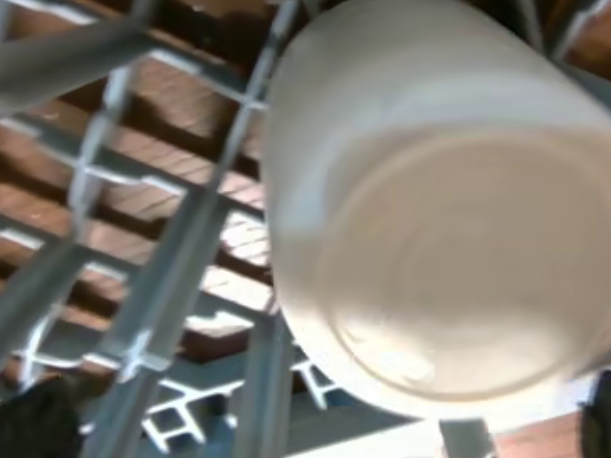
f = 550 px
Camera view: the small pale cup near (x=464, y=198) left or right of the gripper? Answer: right
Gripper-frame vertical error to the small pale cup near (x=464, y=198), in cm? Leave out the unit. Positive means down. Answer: -4.0
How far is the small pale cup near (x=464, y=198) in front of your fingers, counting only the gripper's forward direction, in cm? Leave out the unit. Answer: 0.6
